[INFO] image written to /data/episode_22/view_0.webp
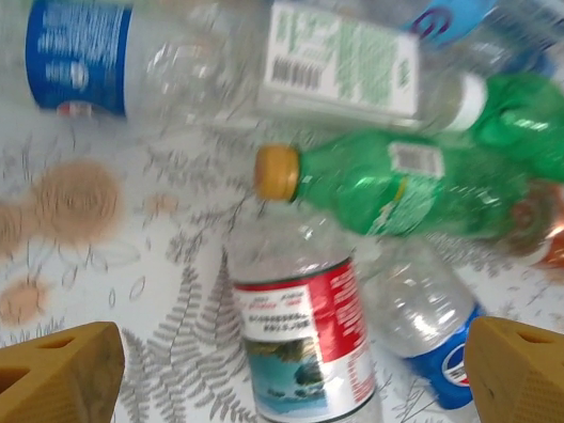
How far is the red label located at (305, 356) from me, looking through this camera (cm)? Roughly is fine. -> 18 centimeters
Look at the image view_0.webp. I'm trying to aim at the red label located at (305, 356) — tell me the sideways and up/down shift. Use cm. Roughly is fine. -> right: 1 centimeter, down: 7 centimeters
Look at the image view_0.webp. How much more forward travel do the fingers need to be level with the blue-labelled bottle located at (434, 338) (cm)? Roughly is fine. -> 9 centimeters
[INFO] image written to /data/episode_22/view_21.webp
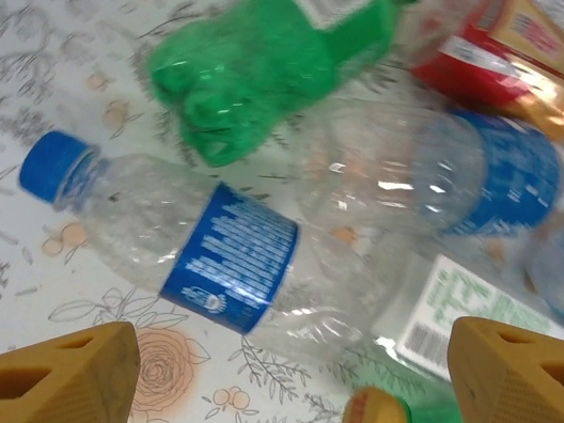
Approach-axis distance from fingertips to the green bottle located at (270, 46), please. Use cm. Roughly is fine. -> 11 centimeters
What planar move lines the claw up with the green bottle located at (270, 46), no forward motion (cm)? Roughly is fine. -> left: 1 centimeter, up: 5 centimeters
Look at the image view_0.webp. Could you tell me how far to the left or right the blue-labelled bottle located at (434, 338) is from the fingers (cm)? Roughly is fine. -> right: 7 centimeters
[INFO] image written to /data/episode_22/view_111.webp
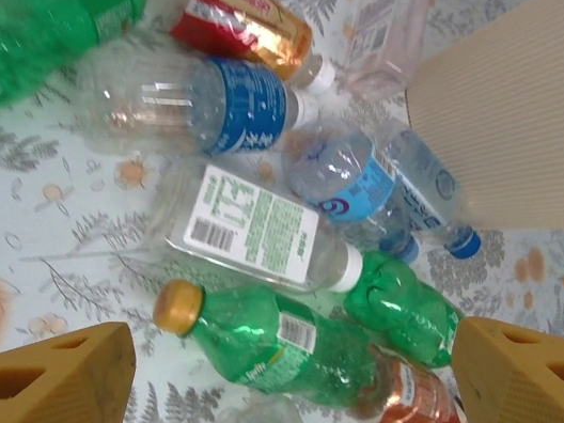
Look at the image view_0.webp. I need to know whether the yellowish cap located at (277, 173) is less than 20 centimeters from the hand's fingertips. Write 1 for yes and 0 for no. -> 1
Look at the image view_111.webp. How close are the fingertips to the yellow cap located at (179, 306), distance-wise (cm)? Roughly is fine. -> 16 centimeters
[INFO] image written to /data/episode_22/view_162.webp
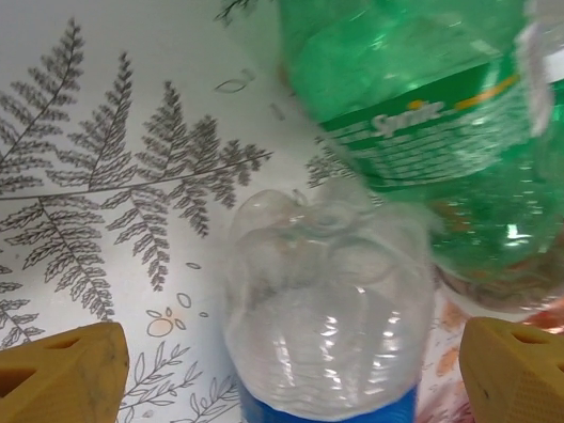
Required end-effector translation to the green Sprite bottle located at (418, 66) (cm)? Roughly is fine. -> right: 3 centimeters, up: 6 centimeters, forward: 2 centimeters
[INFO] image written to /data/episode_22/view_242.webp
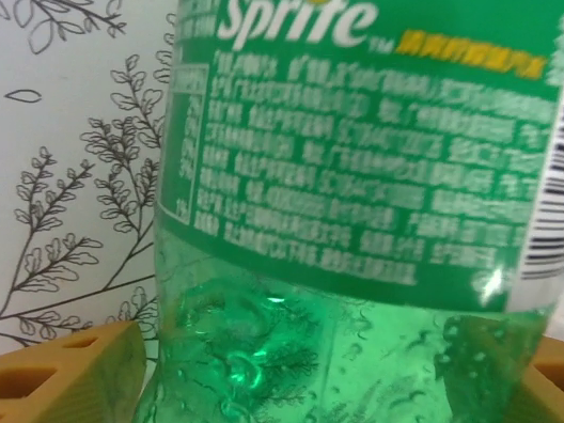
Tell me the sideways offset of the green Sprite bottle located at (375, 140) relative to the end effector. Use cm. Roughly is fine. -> right: 1 centimeter
